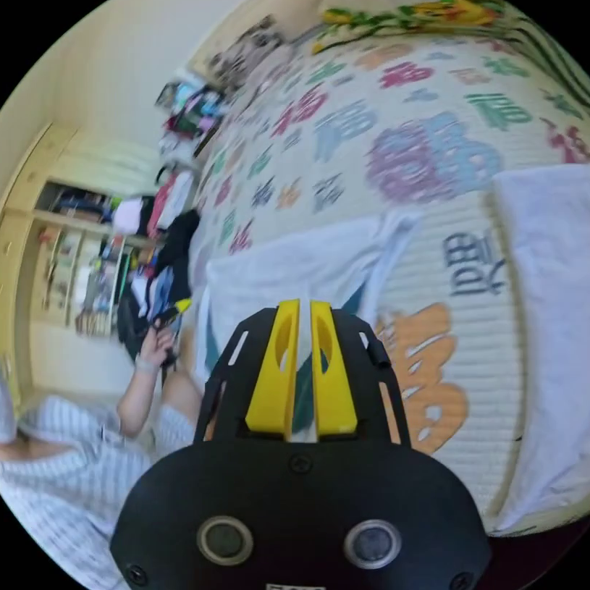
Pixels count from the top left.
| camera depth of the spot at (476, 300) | 0.15 m |
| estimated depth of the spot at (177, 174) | 1.55 m |
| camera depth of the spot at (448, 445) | 0.13 m |
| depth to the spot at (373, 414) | 0.06 m |
